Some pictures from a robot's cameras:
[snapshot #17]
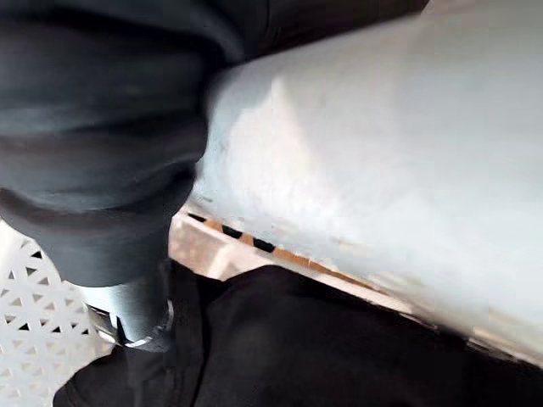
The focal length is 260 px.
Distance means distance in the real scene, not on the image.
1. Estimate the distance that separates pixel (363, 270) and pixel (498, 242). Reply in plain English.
approx 1.0 inches
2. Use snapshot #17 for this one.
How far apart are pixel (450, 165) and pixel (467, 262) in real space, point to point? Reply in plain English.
Around 0.7 inches.
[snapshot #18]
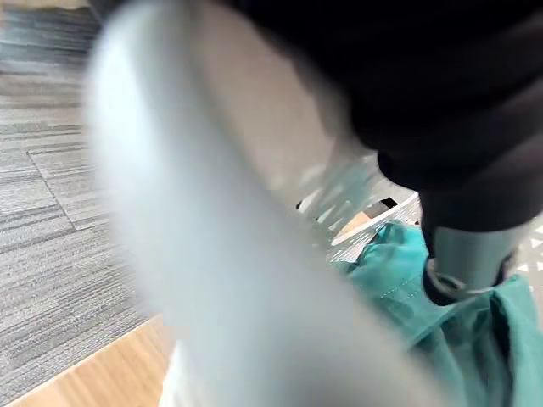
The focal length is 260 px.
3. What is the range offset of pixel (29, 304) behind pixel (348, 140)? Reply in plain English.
Something like 17.4 inches.
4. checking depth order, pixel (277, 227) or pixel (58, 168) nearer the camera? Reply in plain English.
Pixel (277, 227) is in front.
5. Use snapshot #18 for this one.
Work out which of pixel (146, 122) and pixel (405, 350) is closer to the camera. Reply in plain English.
That's pixel (146, 122).
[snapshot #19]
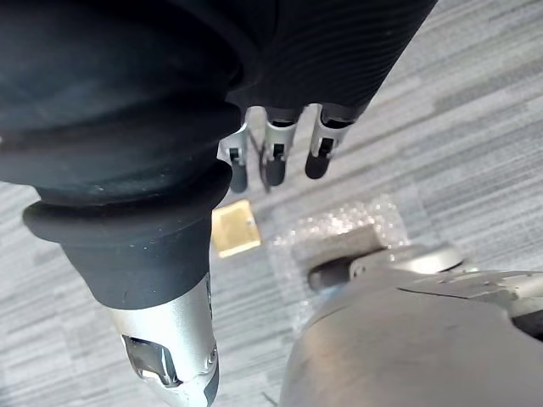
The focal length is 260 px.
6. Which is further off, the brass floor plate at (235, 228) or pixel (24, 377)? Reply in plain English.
Pixel (24, 377), I'd say.
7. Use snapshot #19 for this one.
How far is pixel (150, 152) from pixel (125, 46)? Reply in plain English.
It's about 0.6 inches.
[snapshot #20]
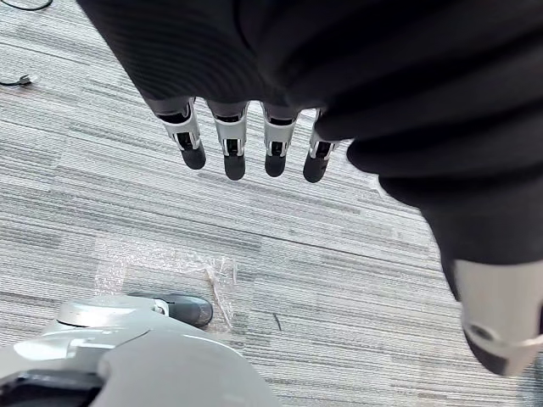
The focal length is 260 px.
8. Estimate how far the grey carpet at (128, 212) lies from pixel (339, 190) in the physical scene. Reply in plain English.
Looks like 20.9 inches.
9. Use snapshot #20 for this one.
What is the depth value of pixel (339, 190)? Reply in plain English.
It's roughly 28.2 inches from the lens.
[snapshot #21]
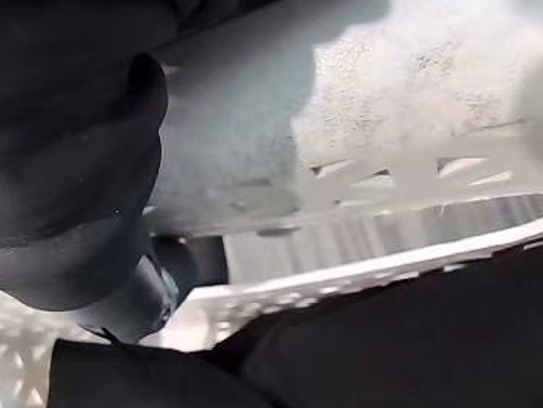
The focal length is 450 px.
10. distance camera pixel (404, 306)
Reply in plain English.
5.4 inches, roughly.
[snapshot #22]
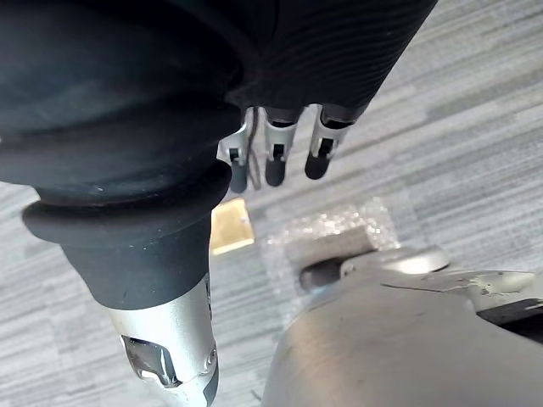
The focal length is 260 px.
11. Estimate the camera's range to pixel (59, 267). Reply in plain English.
Around 27.9 inches.
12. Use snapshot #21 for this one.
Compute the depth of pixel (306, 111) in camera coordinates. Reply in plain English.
Approximately 2.7 inches.
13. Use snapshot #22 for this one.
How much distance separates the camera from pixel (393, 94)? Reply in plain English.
Approximately 24.1 inches.
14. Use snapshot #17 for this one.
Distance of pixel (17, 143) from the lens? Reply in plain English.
1.6 inches.
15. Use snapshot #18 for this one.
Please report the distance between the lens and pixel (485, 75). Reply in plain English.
Close to 1.9 inches.
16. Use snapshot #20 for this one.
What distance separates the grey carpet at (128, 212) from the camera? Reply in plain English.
About 22.8 inches from the camera.
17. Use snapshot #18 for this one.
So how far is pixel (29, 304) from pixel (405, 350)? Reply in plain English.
About 26.8 inches apart.
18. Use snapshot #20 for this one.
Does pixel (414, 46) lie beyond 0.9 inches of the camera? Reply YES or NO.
YES
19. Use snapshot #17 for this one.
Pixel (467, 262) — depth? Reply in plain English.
1.6 inches or so.
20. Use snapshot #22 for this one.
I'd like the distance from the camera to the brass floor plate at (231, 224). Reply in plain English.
About 25.0 inches.
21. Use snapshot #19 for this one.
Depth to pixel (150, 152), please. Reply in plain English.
Somewhere near 1.7 inches.
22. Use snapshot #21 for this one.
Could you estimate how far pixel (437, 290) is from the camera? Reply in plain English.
5.3 inches or so.
